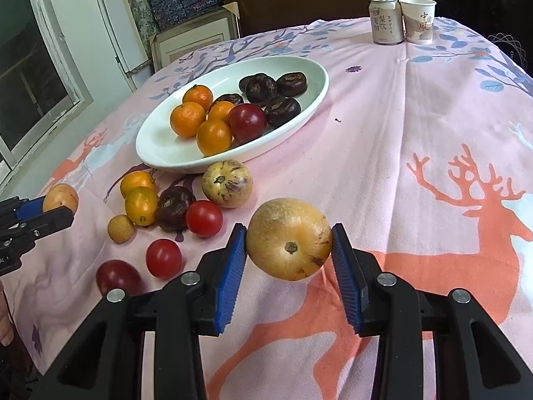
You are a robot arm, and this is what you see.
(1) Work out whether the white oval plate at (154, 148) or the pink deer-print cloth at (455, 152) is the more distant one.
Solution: the white oval plate
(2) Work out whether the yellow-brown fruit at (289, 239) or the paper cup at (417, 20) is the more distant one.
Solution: the paper cup
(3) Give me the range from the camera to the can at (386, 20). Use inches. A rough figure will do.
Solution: around 16 inches
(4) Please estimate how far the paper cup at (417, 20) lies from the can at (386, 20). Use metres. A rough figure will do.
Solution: around 0.06 metres
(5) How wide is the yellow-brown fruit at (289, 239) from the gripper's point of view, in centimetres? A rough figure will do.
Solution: around 4 centimetres
